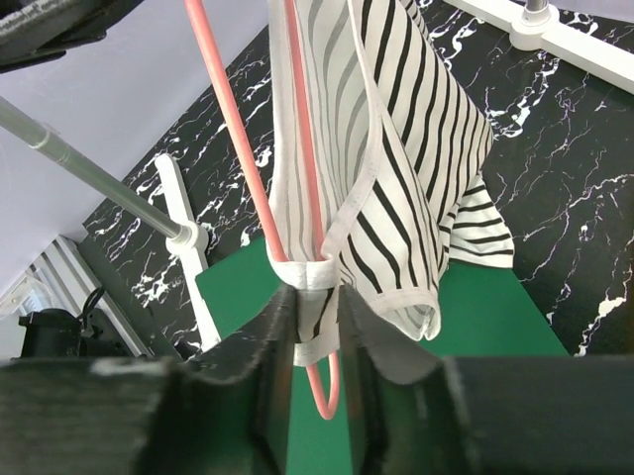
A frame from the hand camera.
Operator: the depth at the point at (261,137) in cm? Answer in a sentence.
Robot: Relative to the camera, the point at (261,137) sits at a depth of 63.7 cm.
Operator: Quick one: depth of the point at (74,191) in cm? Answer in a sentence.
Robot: The camera is separated from the point at (74,191) by 69.2 cm.
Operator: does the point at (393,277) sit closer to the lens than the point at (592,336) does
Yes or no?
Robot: yes
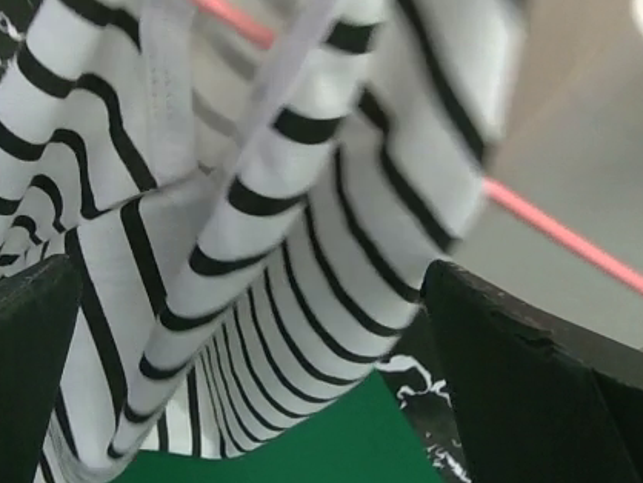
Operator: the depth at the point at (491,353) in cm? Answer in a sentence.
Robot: Relative to the camera, the point at (491,353) sits at a depth of 11.6 cm.
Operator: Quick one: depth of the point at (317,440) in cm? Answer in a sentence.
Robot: The camera is separated from the point at (317,440) by 41.3 cm.
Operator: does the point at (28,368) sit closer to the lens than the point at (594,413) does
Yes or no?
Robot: no
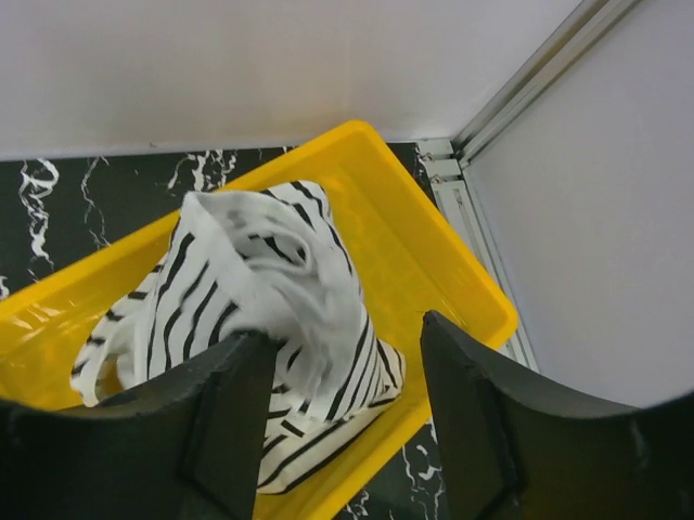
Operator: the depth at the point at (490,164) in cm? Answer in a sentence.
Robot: Relative to the camera, the point at (490,164) sits at a depth of 52.6 cm.
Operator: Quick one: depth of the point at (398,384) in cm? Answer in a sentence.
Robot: The camera is separated from the point at (398,384) by 37.8 cm.
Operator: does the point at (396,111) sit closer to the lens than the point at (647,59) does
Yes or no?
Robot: no
